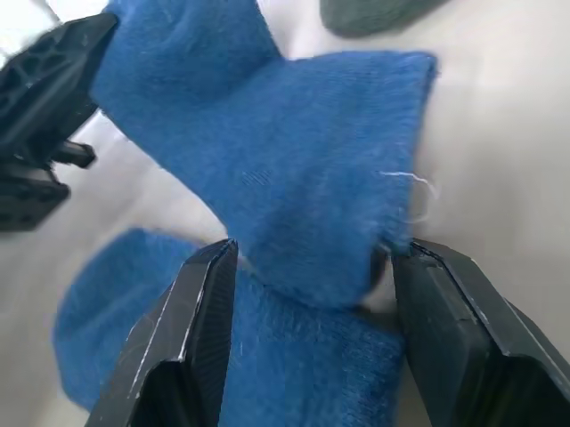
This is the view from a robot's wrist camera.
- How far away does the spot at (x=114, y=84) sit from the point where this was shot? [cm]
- ~13 cm
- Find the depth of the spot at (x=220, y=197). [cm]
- ~12 cm
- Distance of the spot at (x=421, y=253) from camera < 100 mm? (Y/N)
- Y
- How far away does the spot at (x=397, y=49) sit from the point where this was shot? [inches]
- ~5 in
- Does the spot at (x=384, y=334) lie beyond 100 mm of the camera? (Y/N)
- N
